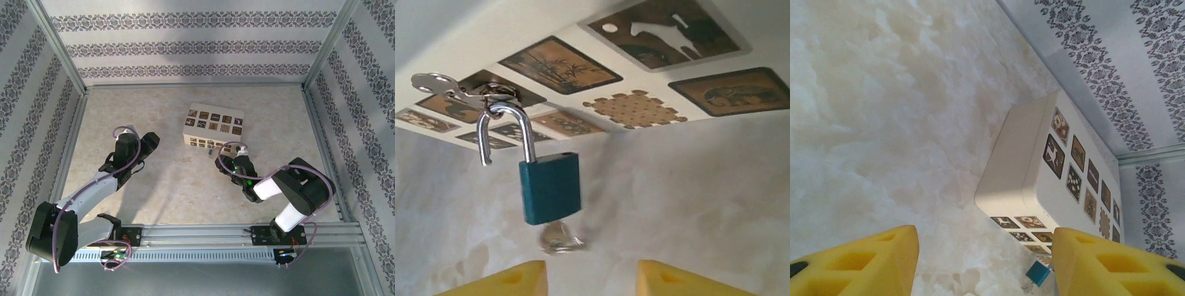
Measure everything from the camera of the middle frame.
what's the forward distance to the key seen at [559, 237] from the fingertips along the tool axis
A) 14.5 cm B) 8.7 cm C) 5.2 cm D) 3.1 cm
C
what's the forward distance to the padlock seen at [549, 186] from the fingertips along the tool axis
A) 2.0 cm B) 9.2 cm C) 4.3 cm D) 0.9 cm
C
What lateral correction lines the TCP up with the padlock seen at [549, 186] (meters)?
0.016 m left
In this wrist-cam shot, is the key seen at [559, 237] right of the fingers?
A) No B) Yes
A
